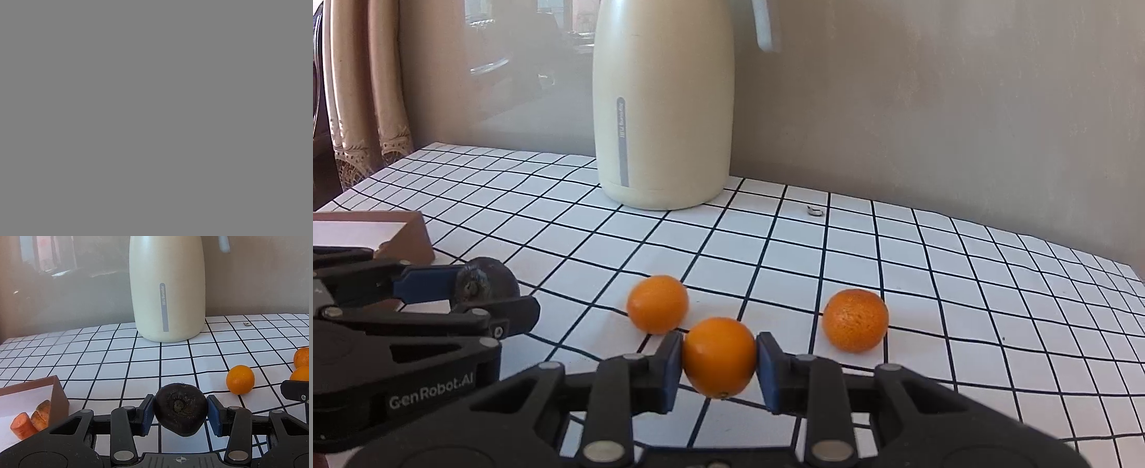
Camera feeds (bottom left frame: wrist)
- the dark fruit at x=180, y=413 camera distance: 13.2 centimetres.
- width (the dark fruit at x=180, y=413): 4.0 centimetres.
